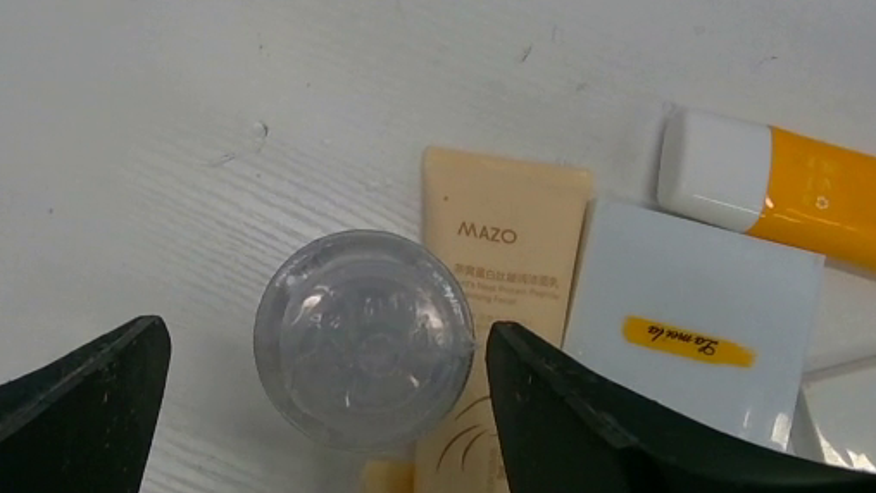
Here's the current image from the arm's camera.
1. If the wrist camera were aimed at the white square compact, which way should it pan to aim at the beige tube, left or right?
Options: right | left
left
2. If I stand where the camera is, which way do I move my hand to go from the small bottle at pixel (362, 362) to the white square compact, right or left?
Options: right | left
right
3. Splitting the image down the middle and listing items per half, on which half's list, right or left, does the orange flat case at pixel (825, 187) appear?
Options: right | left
right
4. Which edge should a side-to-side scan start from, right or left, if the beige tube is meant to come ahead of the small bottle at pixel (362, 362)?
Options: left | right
right
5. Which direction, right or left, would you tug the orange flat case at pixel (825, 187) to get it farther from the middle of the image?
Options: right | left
right
